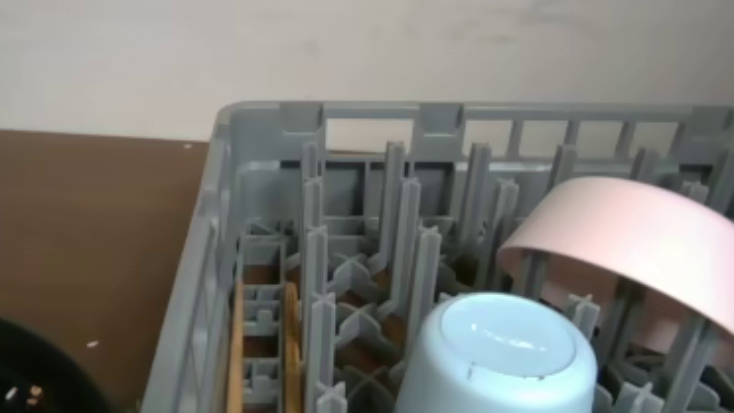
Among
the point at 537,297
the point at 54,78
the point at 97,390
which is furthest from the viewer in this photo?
the point at 54,78

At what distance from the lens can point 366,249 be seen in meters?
0.451

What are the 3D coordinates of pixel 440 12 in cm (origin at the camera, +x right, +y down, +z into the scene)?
(6.4, -17.3, 59.1)

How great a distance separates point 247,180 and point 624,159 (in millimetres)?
280

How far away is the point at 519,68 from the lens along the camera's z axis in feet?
2.006

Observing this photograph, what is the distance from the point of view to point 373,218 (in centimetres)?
47.2

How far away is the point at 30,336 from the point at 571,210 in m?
0.290

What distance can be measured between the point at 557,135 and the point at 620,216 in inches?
9.94

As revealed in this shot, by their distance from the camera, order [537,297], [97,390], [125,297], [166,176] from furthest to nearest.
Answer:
[166,176]
[125,297]
[537,297]
[97,390]

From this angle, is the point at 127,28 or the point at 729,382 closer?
the point at 729,382

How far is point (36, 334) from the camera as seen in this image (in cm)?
33.5

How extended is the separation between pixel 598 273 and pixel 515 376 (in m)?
0.157

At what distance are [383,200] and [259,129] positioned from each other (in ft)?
0.325

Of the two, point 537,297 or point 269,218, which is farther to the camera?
point 269,218

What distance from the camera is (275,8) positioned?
589 mm

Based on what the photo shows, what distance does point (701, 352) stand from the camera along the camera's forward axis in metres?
0.285

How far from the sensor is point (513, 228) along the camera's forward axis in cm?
48.4

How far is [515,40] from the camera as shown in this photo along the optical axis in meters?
0.601

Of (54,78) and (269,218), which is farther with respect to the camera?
(54,78)

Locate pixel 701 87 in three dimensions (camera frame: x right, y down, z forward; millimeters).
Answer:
(298, -106, 617)

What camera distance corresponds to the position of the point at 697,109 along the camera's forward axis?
485 millimetres

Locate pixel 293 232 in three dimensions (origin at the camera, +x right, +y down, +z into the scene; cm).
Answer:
(-5.5, 1.9, 46.2)

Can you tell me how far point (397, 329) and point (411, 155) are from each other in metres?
0.147
